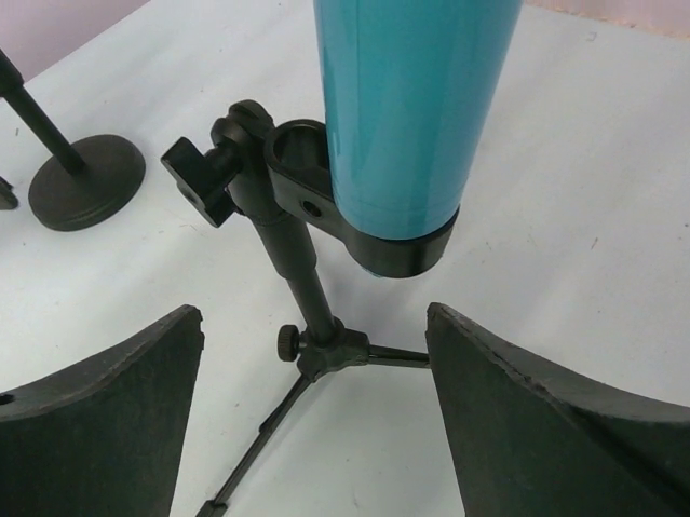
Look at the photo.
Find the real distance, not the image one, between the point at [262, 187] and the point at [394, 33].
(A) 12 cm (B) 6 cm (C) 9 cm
(C) 9 cm
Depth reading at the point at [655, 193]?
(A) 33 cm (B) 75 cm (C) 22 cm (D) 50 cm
(A) 33 cm
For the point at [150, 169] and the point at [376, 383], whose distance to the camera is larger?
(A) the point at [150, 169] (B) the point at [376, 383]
(A) the point at [150, 169]
